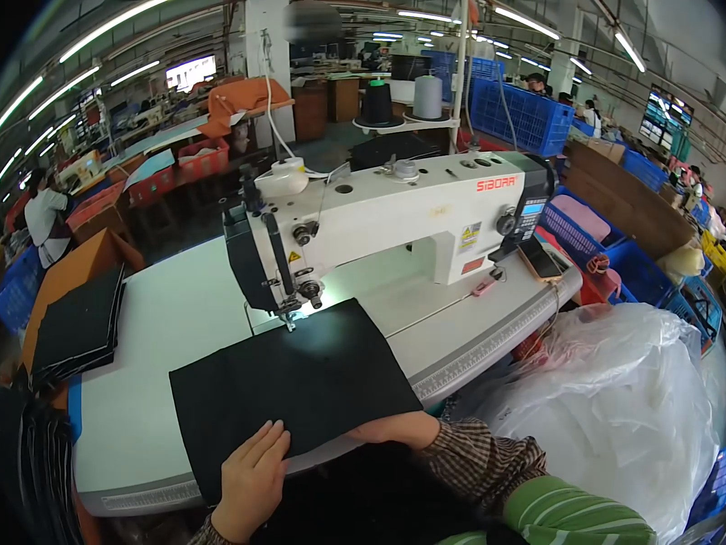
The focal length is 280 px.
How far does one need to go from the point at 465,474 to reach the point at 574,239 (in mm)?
1694

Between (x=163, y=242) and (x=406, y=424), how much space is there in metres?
1.968

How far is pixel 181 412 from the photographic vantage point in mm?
317

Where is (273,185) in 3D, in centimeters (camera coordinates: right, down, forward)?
(-9.5, -9.0, 27.2)

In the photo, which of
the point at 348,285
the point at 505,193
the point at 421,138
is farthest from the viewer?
the point at 421,138

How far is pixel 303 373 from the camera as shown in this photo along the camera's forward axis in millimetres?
343

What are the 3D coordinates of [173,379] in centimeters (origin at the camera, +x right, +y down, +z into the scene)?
(-31.7, 17.1, 35.7)

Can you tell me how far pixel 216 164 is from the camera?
5.279 ft

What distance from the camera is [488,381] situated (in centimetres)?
62.1

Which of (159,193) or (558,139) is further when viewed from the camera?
(159,193)

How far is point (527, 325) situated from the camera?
1.477 feet

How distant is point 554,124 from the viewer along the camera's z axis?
1273mm

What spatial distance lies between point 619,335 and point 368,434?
2.077 ft

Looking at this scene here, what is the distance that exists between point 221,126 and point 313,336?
6.563 ft

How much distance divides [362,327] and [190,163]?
5.685ft

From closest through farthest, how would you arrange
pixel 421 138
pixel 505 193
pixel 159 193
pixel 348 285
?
1. pixel 505 193
2. pixel 348 285
3. pixel 421 138
4. pixel 159 193

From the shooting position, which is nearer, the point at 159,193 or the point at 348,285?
the point at 348,285

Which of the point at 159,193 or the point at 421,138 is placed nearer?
the point at 421,138

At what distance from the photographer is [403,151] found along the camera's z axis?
1.476 metres

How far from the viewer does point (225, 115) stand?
1683 millimetres

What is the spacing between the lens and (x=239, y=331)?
0.433 metres

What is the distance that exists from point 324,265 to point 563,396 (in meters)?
0.590

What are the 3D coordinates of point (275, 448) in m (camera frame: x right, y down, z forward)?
(-0.102, 0.194, 0.256)
